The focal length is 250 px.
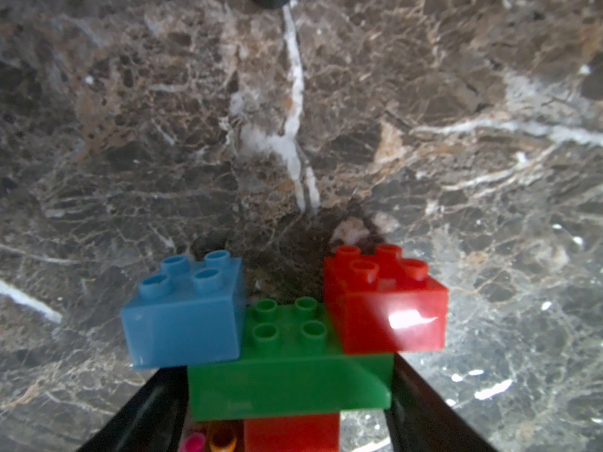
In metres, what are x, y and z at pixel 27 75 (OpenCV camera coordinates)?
(-0.097, -0.050, 0.080)

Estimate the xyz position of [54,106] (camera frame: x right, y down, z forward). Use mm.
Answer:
(-89, -40, 83)

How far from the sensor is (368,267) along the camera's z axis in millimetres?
85

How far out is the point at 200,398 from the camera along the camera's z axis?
0.076 metres

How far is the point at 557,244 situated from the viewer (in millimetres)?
120

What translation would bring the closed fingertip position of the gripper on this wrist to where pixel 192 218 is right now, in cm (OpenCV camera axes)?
(-3.5, -5.1, 0.1)

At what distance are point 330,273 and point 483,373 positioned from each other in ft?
0.316

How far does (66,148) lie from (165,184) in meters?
0.037

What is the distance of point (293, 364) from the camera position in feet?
0.252

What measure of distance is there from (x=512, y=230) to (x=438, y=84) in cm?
6.6

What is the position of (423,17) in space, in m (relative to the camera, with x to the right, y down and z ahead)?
(0.044, -0.071, 0.094)

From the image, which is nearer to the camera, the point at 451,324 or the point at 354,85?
the point at 354,85

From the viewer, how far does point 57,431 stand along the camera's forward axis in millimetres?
107

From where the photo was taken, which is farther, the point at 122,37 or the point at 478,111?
the point at 478,111

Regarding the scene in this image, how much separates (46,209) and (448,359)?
18.0cm

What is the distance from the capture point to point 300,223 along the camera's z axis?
0.338 feet

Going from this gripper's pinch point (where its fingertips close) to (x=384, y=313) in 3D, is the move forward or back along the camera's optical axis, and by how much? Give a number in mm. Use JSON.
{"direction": "back", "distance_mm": 18}

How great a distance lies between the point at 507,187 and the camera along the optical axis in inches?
4.39

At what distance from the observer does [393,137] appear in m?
0.101

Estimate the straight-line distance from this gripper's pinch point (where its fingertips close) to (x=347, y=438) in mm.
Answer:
64

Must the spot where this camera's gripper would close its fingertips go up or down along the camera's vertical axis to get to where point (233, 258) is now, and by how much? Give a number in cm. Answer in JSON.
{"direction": "up", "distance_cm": 3.6}

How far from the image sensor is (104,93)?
8.4 cm

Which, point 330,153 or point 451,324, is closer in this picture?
point 330,153

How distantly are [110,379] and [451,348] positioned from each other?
0.502 feet

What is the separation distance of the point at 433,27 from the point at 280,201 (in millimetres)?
82
